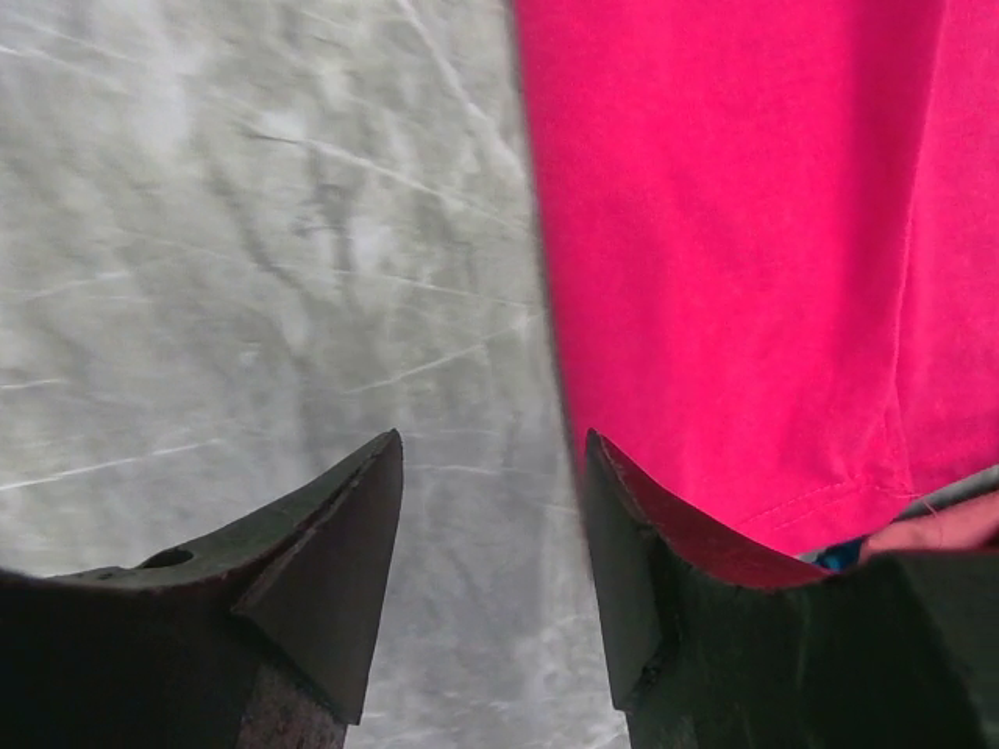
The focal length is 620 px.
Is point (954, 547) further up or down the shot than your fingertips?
Down
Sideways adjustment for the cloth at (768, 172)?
70 mm right
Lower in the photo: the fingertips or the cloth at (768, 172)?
The fingertips
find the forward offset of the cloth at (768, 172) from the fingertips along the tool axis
Roughly 58 mm
